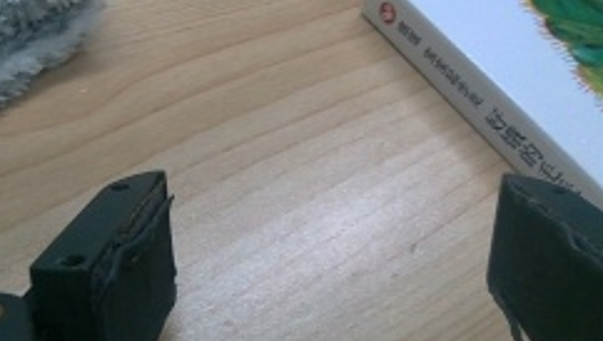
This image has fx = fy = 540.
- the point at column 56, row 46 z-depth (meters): 0.134
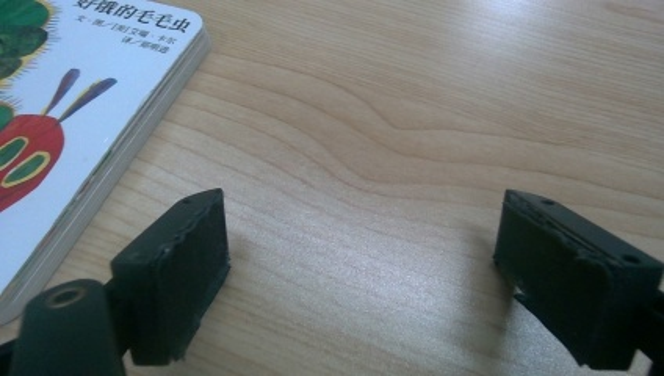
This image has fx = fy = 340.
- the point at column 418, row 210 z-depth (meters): 0.110
